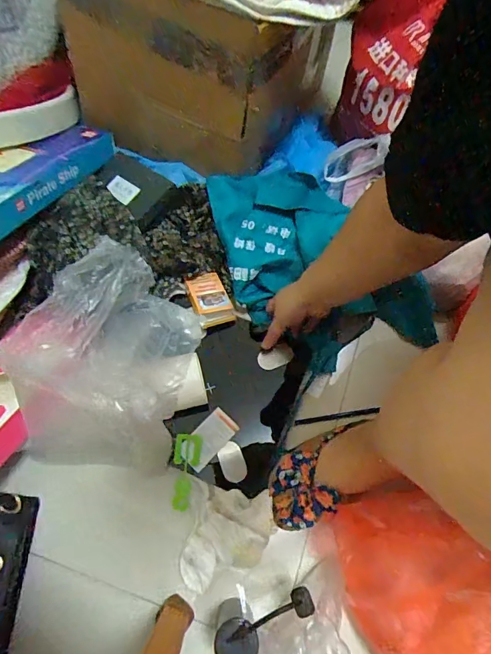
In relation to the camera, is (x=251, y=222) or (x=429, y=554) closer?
(x=429, y=554)

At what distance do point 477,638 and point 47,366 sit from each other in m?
0.57

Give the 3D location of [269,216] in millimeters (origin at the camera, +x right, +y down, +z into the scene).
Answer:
(40, -185, 695)

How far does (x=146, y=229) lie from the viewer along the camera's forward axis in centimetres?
70.4

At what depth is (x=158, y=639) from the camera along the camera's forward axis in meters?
0.46

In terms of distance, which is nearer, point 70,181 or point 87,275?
point 87,275

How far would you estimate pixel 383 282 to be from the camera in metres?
0.52

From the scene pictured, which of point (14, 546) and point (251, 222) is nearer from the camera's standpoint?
point (14, 546)

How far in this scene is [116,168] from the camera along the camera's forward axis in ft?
2.36

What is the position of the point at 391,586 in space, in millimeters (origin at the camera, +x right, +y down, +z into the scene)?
(167, 296, 472)

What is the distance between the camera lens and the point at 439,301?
70.4 centimetres

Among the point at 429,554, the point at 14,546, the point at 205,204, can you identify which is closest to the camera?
the point at 429,554

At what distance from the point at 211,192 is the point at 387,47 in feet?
1.18

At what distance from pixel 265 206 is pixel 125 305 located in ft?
0.93

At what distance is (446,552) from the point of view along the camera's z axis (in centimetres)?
45.3

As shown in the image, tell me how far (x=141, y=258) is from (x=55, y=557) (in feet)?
1.44

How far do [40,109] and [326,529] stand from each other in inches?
31.63

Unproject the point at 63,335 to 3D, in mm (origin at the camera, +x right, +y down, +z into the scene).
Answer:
(-246, 11, 561)

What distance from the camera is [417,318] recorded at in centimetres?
72.5

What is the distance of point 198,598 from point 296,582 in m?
0.14

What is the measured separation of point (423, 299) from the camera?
70.6 centimetres

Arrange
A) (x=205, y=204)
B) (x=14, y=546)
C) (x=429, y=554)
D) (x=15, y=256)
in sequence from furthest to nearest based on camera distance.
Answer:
(x=205, y=204)
(x=15, y=256)
(x=14, y=546)
(x=429, y=554)

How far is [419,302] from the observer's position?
0.71 metres
